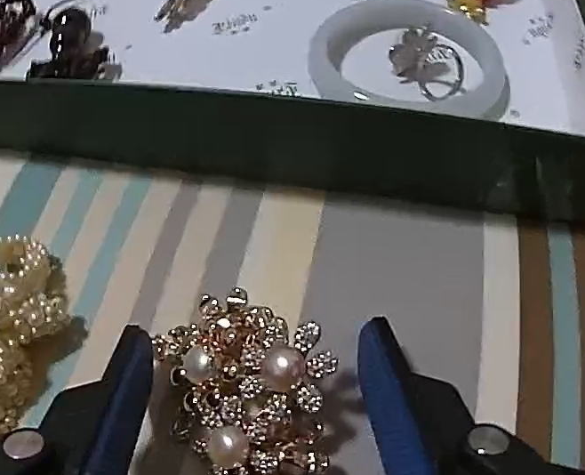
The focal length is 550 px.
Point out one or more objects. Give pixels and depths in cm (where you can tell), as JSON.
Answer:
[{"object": "green box", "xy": [180, 139], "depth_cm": 15.0}, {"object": "white bangle", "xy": [407, 59]}]

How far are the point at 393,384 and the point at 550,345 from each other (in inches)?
2.22

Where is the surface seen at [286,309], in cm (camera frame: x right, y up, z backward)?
(-0.1, -1.8, -13.7)

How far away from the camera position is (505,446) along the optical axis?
0.076 meters

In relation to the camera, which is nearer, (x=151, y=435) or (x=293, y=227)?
(x=151, y=435)

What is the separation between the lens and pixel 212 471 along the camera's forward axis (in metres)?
0.114

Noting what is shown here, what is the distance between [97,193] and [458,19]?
5.66 inches

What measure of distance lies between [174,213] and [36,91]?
0.183 feet

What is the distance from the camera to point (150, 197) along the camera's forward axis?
16.0 cm

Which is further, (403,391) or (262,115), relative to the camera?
(262,115)

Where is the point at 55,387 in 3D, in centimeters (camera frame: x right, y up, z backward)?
(-6.0, -3.9, -12.7)

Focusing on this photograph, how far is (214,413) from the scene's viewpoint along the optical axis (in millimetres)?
112

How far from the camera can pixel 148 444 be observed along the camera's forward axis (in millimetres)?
118

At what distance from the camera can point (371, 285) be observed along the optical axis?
0.458 ft

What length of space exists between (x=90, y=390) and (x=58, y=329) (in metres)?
0.051

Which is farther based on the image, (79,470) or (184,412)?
(184,412)

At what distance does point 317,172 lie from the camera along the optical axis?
150 mm

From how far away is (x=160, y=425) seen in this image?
121mm
